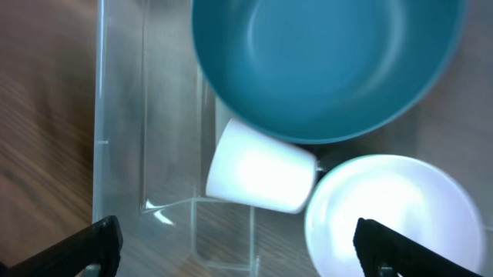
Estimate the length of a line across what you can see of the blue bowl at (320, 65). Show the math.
True size ≈ 18.7 cm
Edges: (204, 71), (441, 71)
Apparent size = 441 - 204 = 237 px
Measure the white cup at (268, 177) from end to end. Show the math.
True size ≈ 8.4 cm
Edges: (214, 154), (309, 195)
Apparent size = sqrt((309 - 214)^2 + (195 - 154)^2) = 103 px
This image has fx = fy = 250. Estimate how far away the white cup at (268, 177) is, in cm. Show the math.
Distance from the camera = focal length * true size / apparent size = 250 * 8.4 / 103 = 20.4 cm
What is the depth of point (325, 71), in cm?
23.7
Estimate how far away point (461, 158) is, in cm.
23.7
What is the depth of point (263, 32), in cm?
25.6
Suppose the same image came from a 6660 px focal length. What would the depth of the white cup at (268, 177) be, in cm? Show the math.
Distance from the camera = focal length * true size / apparent size = 6660 * 8.4 / 103 = 543.1 cm
